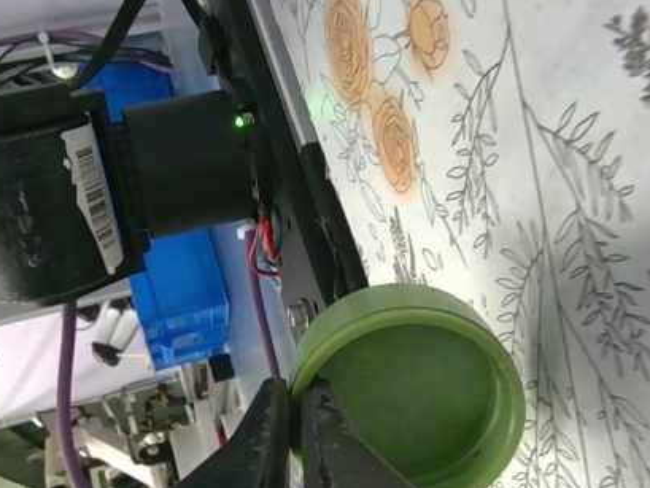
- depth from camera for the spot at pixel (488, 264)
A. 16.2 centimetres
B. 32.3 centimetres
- A. 16.2 centimetres
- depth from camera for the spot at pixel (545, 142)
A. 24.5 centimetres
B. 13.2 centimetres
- B. 13.2 centimetres
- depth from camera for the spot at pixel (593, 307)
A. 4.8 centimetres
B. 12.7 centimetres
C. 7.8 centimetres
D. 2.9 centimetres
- B. 12.7 centimetres
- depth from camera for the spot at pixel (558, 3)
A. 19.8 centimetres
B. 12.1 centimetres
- B. 12.1 centimetres
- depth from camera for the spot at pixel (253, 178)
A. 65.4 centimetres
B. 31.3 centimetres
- B. 31.3 centimetres
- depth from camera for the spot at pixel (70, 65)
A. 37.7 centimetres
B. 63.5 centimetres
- B. 63.5 centimetres
